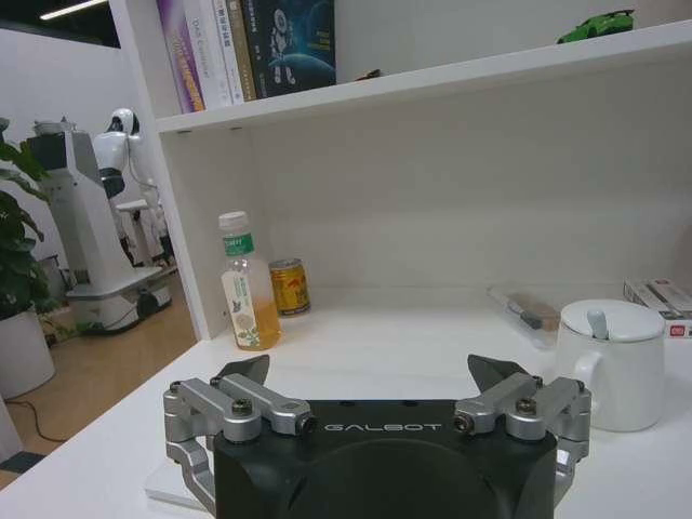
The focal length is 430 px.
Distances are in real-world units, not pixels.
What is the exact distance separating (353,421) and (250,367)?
0.07m

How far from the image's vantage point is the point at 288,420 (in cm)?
13.7

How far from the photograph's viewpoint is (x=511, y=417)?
137 millimetres

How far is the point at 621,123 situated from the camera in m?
0.61

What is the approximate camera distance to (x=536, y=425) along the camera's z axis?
133 mm

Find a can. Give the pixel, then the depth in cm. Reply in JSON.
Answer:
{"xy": [289, 285], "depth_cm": 71.5}

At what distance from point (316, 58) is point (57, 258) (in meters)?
3.76

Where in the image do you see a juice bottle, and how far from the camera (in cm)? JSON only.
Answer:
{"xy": [247, 283], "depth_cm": 59.6}

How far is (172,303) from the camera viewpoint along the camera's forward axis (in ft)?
10.37

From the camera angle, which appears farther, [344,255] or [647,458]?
[344,255]

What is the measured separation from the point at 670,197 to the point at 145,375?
225.1 centimetres

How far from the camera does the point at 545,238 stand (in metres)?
0.69

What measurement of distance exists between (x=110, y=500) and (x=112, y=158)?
296.1 cm

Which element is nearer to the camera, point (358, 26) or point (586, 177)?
point (586, 177)

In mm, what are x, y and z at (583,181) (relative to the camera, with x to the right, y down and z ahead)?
(362, -128, 645)

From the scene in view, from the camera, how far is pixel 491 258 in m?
0.73

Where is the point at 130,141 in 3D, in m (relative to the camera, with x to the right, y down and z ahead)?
(-1.471, -0.839, 2.869)

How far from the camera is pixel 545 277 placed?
70.9 cm

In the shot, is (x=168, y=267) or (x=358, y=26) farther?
(x=168, y=267)
